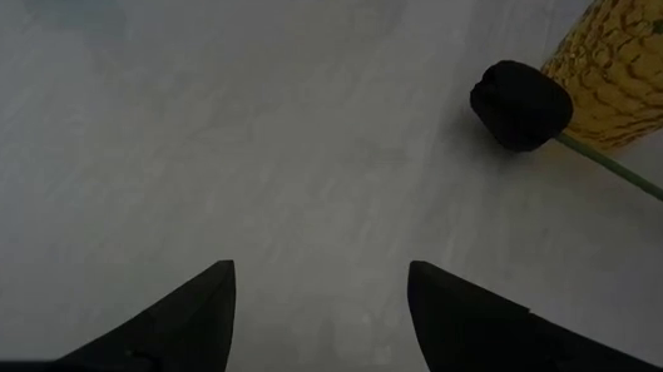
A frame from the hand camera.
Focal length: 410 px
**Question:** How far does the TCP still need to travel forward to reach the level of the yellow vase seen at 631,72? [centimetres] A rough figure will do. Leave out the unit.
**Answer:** 8

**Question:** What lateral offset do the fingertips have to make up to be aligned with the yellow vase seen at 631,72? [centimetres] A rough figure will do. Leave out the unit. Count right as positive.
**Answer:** 13

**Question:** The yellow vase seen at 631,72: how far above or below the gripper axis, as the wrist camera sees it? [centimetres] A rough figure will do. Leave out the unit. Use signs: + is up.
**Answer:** 5

